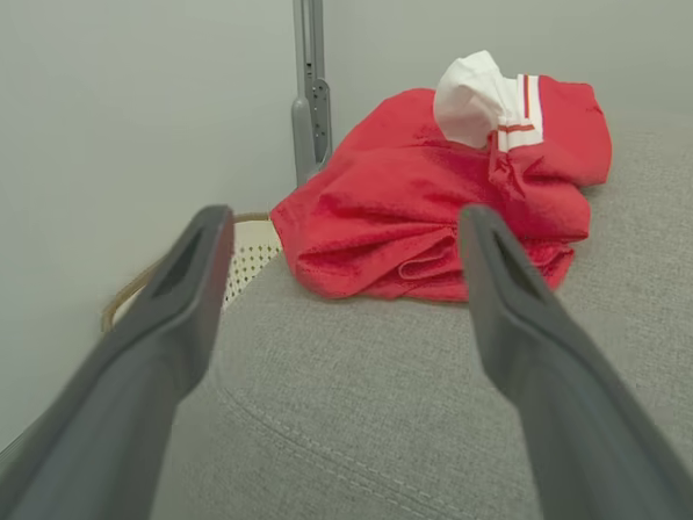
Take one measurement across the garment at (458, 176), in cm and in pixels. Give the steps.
True size ≈ 19.7 cm
Endpoints: (318, 172), (605, 181)
Size in the image = √((605 − 318)² + (181 − 172)²) = 287 px
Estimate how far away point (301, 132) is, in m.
0.98
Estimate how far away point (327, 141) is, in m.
1.13
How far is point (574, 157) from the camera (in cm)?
37.2
